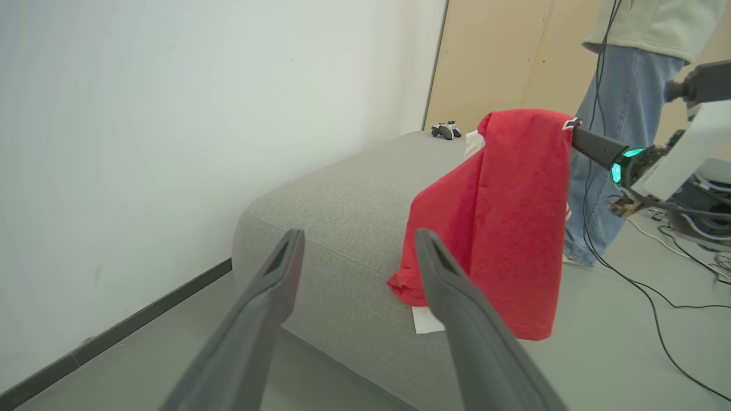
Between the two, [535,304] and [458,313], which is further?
[535,304]

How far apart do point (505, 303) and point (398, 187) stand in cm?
37.6

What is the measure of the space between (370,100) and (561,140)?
3.848 feet

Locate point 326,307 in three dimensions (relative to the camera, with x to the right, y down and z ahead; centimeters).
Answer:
(-6.7, 15.8, 49.0)

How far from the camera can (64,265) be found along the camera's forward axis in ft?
1.702

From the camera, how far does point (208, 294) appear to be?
0.819m

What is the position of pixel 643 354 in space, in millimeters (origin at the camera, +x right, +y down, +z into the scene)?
(792, 388, 739)

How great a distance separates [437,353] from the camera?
0.413m

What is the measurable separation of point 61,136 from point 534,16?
1.993m

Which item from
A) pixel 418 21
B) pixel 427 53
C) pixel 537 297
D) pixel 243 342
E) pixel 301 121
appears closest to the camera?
pixel 243 342

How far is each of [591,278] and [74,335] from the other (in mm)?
1573

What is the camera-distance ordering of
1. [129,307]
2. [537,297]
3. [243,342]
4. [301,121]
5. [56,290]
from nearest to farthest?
[243,342], [537,297], [56,290], [129,307], [301,121]

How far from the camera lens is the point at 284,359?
659 millimetres

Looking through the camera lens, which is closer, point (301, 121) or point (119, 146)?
point (119, 146)

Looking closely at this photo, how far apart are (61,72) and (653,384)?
144.7cm

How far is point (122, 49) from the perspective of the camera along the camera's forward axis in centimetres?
49.7

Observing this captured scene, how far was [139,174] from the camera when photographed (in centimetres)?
59.3

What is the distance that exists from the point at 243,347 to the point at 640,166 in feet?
0.987

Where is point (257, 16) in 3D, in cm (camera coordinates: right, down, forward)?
(-27.9, -52.5, 69.9)

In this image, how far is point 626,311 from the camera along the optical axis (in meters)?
0.892

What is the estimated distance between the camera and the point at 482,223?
317 millimetres

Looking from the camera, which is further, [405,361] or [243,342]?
[405,361]

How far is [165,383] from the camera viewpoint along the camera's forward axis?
57.7 centimetres
